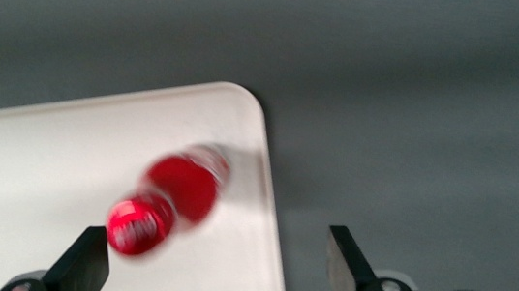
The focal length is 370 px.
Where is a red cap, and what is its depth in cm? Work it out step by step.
Pixel: (140, 220)
Endpoints: (131, 198), (149, 248)
Size in the image = sqrt((149 - 131)^2 + (248 - 198)^2) = 53 px
Physical size ≈ 2.7 cm
Depth = focal length * physical size / size in the image = 370 * 2.7 / 53 = 18.8 cm
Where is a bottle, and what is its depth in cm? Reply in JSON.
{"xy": [175, 196], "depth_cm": 22.9}
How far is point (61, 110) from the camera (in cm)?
35.6
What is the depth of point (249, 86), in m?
0.349
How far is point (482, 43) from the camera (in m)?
0.343
